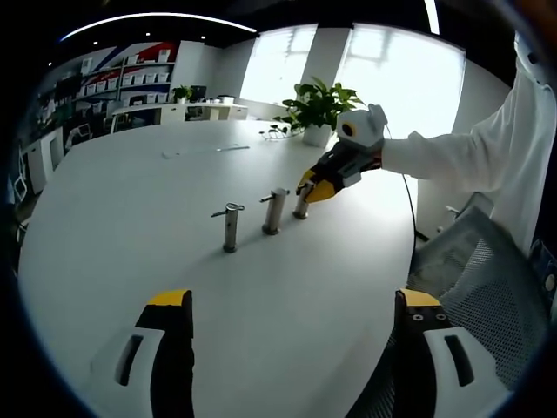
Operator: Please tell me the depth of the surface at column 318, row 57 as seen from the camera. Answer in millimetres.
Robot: Close to 2171 mm.
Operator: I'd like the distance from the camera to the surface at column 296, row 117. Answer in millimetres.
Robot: Looks like 784 mm.
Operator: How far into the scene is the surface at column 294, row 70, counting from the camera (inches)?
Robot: The camera is 103 in from the surface at column 294, row 70.
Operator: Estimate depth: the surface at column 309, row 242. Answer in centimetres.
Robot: Roughly 27 cm from the viewpoint.
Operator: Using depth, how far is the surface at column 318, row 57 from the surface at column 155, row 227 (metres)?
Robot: Estimated: 3.29 m.
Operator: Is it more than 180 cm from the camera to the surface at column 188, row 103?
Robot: yes
